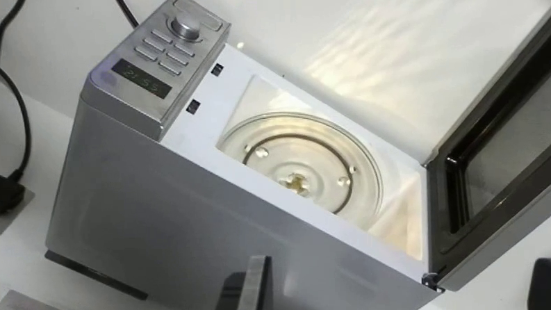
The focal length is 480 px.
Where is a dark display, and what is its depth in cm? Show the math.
Position in the image: (141, 78)
Endpoints: (116, 63), (167, 93)
Size in pixels = √((167 − 116)² + (93 − 63)²) = 59 px
Real size ≈ 5.5 cm
Depth = focal length × real size / size in pixels = 480 × 5.5 / 59 = 44.7 cm
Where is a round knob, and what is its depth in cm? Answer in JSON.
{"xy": [184, 24], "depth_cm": 54.0}
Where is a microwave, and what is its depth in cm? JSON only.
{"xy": [221, 172], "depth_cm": 48.3}
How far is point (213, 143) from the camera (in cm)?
50.5
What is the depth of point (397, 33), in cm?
60.7
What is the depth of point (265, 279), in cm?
14.1
